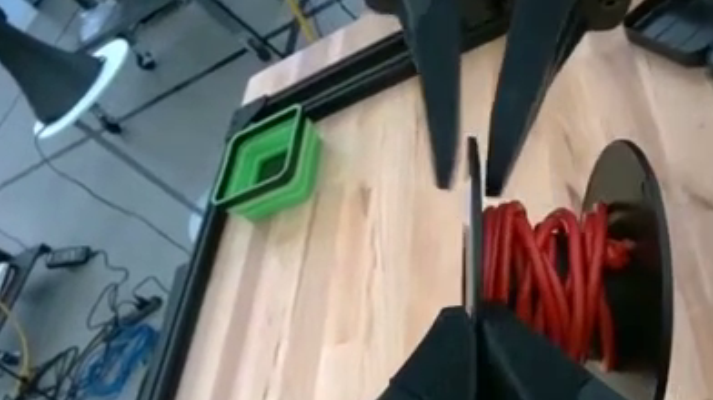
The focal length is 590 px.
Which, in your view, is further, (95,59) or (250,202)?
(95,59)

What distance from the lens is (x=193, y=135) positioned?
3158 millimetres

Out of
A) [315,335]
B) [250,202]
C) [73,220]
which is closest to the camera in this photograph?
[315,335]

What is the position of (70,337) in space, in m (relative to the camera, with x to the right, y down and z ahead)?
(-1.214, 0.590, 2.625)

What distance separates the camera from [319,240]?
0.627 meters

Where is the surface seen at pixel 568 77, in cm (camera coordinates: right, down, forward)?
(20.0, -11.6, 54.4)

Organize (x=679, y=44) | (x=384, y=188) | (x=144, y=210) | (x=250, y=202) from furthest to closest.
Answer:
(x=144, y=210) > (x=250, y=202) > (x=384, y=188) > (x=679, y=44)

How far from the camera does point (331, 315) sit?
548 millimetres

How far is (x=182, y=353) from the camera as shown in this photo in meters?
0.646

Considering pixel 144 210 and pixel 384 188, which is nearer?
pixel 384 188

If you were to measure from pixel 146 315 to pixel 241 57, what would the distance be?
1.649 metres

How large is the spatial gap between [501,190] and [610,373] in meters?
0.047

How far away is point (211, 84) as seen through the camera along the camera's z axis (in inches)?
134.97

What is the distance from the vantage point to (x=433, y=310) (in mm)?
478

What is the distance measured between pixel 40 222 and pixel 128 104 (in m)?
0.909

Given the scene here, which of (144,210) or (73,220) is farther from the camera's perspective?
(73,220)

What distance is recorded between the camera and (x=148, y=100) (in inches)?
150.95

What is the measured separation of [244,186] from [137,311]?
1.885m

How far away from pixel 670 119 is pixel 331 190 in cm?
35.8

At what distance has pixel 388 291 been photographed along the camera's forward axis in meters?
0.522

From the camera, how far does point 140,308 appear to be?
2.425 metres

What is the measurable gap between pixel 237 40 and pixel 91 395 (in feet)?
7.055

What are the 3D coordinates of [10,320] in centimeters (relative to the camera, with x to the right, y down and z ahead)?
(-160.7, 57.0, 290.2)
